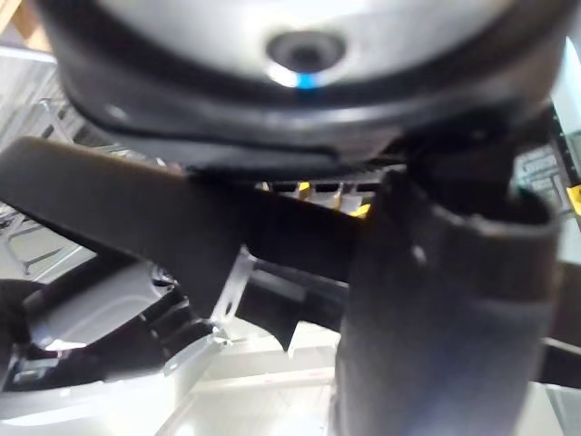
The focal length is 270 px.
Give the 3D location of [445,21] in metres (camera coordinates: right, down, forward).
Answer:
(0.022, -0.033, 0.041)

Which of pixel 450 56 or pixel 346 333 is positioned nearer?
pixel 450 56

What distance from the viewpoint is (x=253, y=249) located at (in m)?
0.073

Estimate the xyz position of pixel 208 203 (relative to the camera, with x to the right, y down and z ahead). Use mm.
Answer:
(-27, -8, 77)

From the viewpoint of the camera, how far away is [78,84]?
50 millimetres

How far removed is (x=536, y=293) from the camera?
0.043 m

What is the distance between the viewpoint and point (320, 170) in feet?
0.203

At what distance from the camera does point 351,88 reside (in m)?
0.050

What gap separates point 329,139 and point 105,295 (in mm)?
135

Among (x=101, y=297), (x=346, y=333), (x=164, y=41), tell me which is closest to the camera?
(x=164, y=41)

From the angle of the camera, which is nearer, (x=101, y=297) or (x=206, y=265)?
(x=206, y=265)

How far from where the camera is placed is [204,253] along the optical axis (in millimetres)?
74

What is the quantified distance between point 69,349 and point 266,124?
0.640 feet

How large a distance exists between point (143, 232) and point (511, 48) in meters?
0.091

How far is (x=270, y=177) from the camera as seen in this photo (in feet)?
0.220

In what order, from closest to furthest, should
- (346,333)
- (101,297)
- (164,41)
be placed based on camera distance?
(164,41), (346,333), (101,297)

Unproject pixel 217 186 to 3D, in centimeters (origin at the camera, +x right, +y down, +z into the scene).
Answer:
(-2.4, -1.3, 7.8)

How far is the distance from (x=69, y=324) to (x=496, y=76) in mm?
186

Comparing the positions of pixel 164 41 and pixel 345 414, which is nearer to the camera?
pixel 164 41

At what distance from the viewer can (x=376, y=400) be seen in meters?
0.061

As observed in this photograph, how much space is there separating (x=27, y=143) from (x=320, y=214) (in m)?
0.103

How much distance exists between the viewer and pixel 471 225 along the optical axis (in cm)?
4.5

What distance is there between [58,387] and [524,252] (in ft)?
0.759
